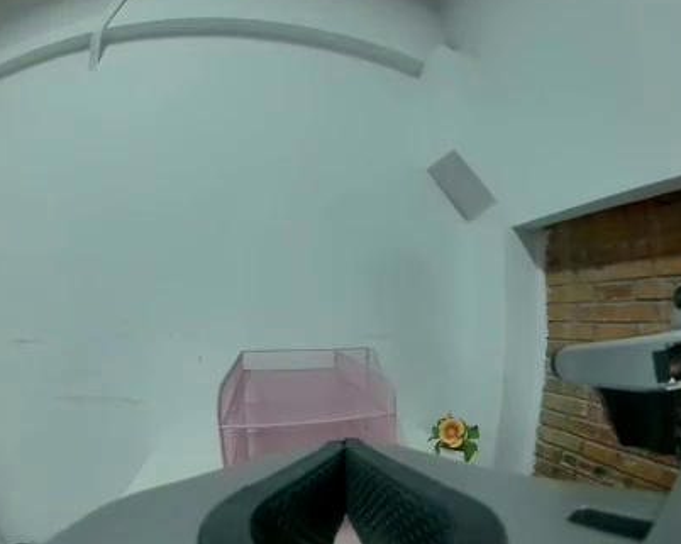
Query: Which of the spot at (383, 319) and the pink organizer @ (307, 399) is at the greater distance from the camera?
Result: the spot at (383, 319)
Query: in the picture how much farther away the spot at (503, 148) is than the spot at (180, 244)
Result: approx. 6.8 in
Query: Calculate the distance from the pink organizer @ (307, 399) to the spot at (407, 187).
Result: approx. 27.7 in
Query: Which of the two, the spot at (231, 192) or the spot at (283, 405), is further from the camera?
Result: the spot at (231, 192)
Query: The spot at (407, 187) closer than 24 in to the lens? Return a boolean.
Result: false
Query: What's the range from the camera to the spot at (305, 139)?
Result: approx. 29.2 in
Query: Please give distance of the spot at (305, 139) from the spot at (503, 148).
Result: approx. 25.3 in
Query: Roughly how far is the spot at (231, 192) from the spot at (180, 244) in the actual scene?
Result: approx. 7.4 in
